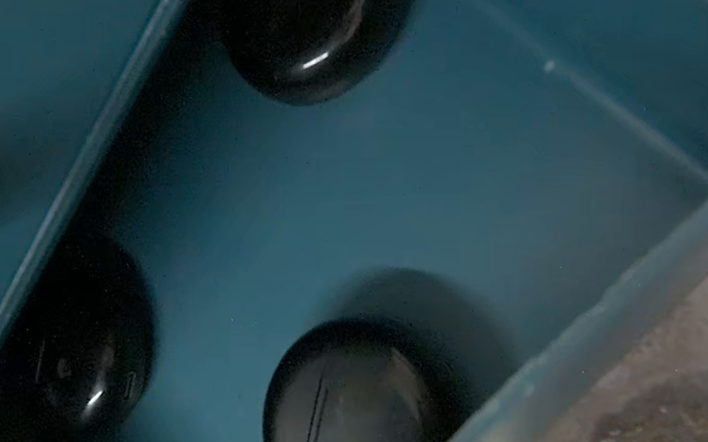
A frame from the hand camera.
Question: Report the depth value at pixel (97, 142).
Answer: 10.2 cm

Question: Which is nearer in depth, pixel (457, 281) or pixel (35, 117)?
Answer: Pixel (35, 117)

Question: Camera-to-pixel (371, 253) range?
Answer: 14.1 cm

